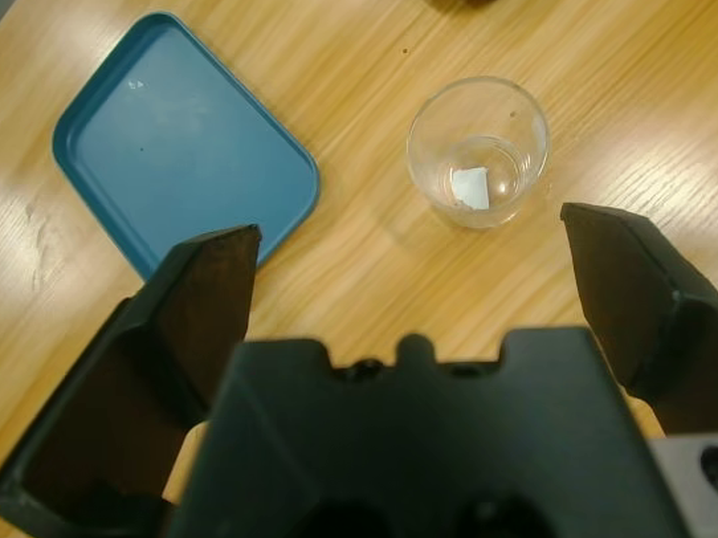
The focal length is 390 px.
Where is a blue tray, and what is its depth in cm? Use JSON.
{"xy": [170, 150], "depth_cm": 33.7}
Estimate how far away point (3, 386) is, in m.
0.364
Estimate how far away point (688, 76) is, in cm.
25.7
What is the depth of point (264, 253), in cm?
30.7
